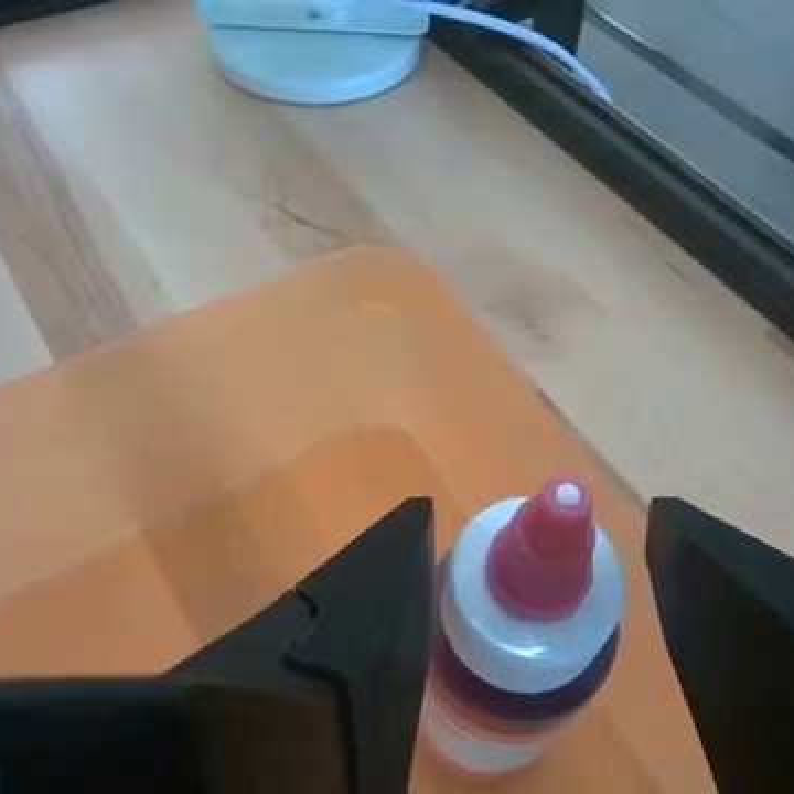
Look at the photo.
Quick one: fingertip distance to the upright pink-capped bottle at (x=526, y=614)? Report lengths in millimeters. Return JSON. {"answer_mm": 14}
